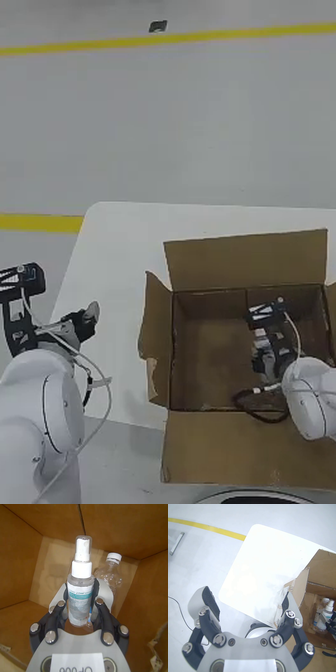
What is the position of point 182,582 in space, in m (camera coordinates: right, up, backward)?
(-1.124, 0.097, -1.143)

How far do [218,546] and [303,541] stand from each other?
1176mm

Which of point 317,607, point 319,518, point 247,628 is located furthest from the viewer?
point 319,518

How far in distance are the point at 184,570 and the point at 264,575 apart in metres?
1.386

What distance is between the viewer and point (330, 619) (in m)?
0.304

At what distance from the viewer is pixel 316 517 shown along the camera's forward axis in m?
1.138

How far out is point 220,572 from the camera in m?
1.129

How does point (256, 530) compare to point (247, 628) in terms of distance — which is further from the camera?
point (247, 628)

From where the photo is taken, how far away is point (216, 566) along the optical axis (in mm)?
1144

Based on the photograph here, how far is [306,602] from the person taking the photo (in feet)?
1.432

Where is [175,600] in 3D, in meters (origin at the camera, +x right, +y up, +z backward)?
(-1.231, -0.201, -1.111)

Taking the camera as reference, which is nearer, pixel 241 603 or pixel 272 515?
pixel 241 603

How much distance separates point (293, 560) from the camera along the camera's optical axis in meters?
0.474

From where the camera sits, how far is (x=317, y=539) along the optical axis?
3.602 ft

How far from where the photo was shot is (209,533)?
1217 mm

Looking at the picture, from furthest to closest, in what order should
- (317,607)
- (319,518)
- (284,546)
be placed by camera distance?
(319,518) > (284,546) > (317,607)

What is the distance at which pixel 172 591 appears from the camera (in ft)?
3.718

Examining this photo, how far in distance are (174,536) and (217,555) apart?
1.039m

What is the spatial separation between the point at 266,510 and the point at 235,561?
135.9 centimetres

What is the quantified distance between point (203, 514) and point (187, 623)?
6.373 ft

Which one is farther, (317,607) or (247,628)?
(247,628)

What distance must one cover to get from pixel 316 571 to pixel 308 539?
124.8cm

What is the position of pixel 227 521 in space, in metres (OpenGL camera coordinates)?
(-0.413, 1.129, -1.223)
